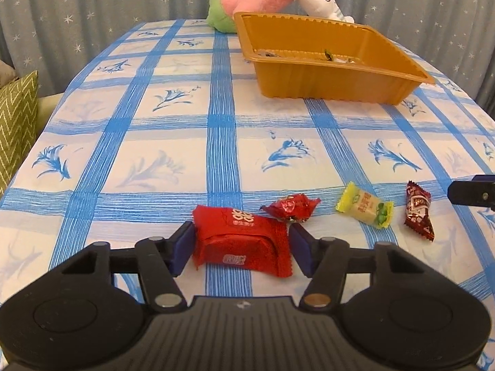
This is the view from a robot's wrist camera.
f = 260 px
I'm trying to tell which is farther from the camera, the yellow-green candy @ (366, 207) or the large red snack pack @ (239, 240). yellow-green candy
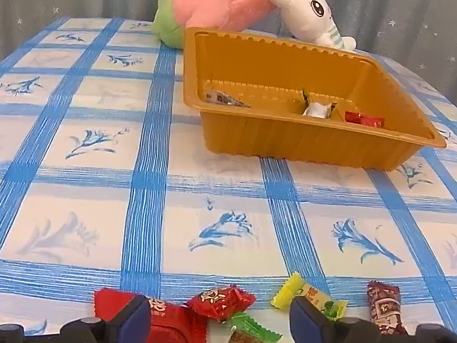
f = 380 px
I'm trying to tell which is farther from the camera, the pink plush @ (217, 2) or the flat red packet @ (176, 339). pink plush
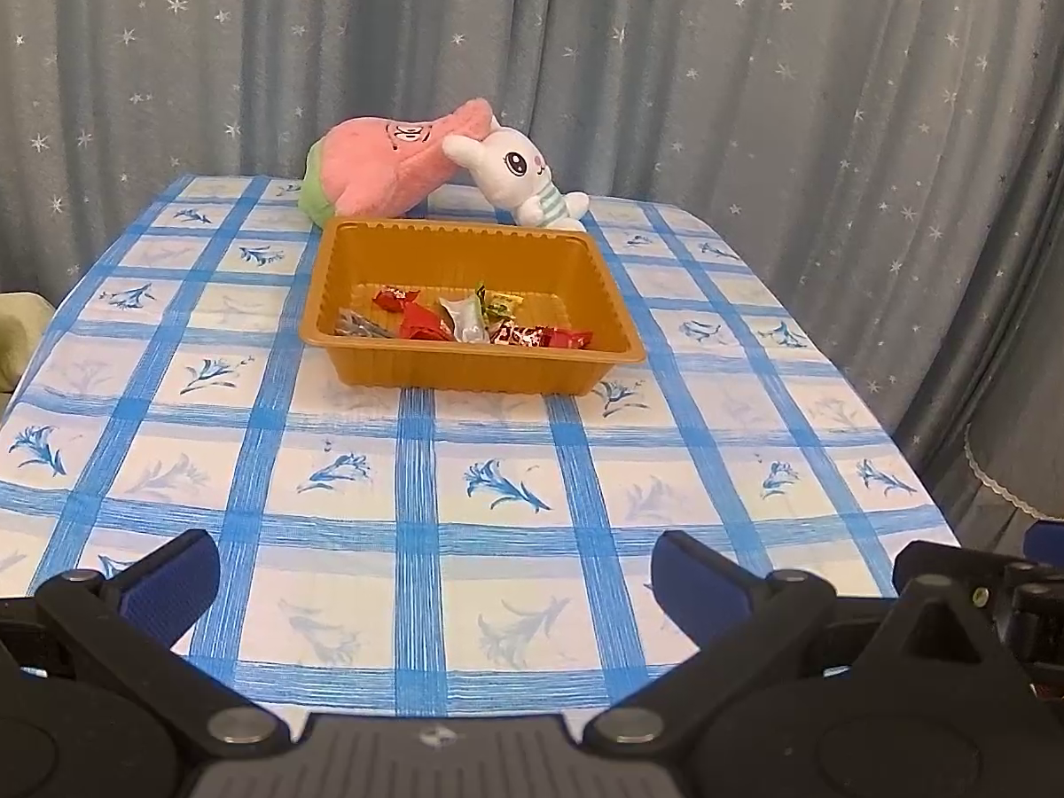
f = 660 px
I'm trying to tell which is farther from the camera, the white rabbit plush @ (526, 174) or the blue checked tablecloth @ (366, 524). white rabbit plush
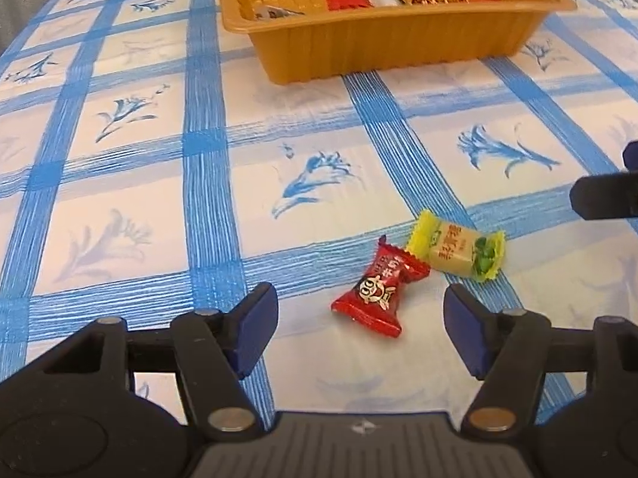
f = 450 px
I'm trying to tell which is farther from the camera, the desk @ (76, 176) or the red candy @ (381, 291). desk
